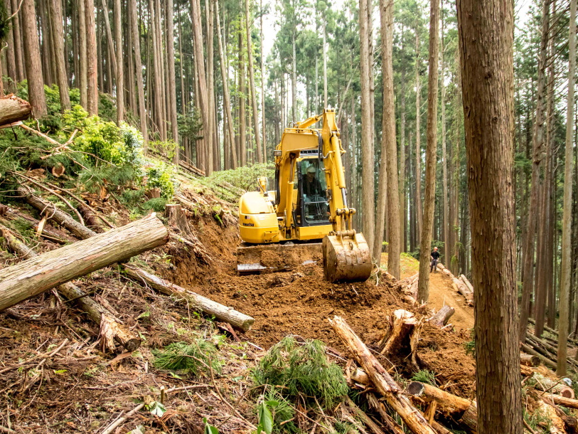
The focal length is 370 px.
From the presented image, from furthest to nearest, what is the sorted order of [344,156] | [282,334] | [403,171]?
[344,156] > [403,171] > [282,334]

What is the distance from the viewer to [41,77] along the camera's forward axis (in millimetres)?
7857

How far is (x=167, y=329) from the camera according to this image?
12.7ft

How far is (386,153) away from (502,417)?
8.33 metres

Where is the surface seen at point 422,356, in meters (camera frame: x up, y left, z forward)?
(-1.61, -1.55, 4.23)

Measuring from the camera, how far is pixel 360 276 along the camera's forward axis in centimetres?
613

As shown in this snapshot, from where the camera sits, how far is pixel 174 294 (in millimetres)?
4653

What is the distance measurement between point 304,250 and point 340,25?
3264 cm

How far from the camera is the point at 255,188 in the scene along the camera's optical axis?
58.3 feet

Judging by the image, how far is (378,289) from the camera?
6479 mm

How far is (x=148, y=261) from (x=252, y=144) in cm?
3011

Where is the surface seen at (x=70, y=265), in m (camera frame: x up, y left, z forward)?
(-0.41, 1.89, 3.15)

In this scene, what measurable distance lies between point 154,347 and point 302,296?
318 cm

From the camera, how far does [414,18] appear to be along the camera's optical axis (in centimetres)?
2732

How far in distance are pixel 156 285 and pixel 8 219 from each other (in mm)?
2102

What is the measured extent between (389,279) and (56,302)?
24.0ft

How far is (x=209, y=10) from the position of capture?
72.3ft

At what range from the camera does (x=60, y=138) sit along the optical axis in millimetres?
7143

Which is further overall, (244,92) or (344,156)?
(344,156)

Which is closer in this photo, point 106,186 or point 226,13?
point 106,186

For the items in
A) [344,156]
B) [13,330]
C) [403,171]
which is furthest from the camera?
[344,156]

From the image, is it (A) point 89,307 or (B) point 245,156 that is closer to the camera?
(A) point 89,307

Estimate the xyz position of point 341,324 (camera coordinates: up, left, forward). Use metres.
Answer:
(-1.16, -0.57, 3.95)
